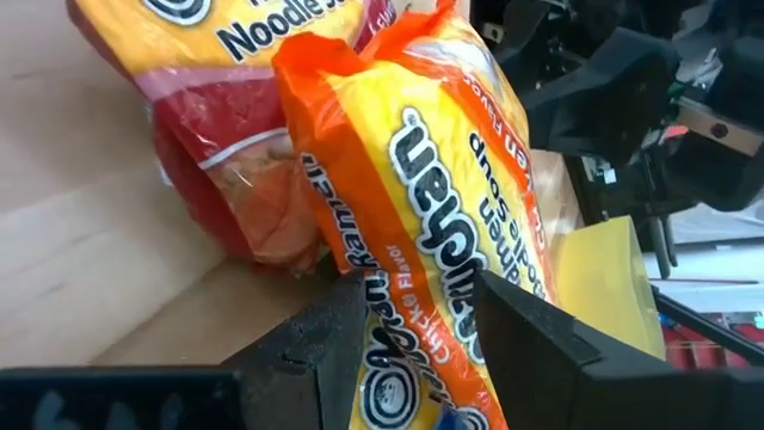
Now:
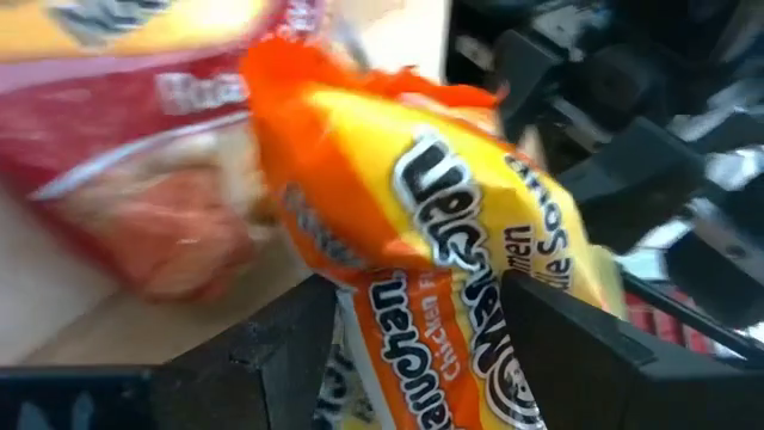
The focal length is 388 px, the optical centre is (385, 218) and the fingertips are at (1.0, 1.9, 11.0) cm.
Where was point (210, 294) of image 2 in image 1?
[301, 264]
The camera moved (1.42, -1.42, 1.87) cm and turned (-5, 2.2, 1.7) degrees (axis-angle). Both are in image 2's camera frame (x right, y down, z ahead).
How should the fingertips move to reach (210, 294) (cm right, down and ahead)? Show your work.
Match in image 1: (301, 264)
Lens distortion: small
Corrected for the turn = (301, 264) rotated by (5, -2.2, -1.7) degrees = (287, 233)
Disparity in x = 287 - 210 = 77 px
Pixels from centre = 287 - 385 = -98 px
Depth = (focal length · move right - pixels from centre · move ahead) / disparity = (388 · 1.42 - (-98) · 1.87) / 77 = (550.96 - (-183.26)) / 77 = 734.22 / 77 = 9.5 cm
Right of the camera = (x - centre x) · depth / focal length = (210 - 385) · 9.5 / 388 = -4.3 cm
Down from the camera = (y - centre y) · depth / focal length = (294 - 218) · 9.5 / 388 = 1.9 cm
From the fingertips = (right, down, depth) - fingertips = (-4.3, 1.9, 9.5) - (1.0, 1.9, 11.0) = (-5.3, 0.0, -1.5) cm
Between the fingers? no
